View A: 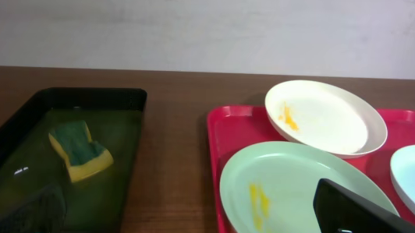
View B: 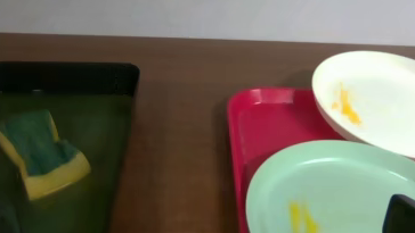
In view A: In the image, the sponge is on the left.
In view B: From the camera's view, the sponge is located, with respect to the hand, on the left.
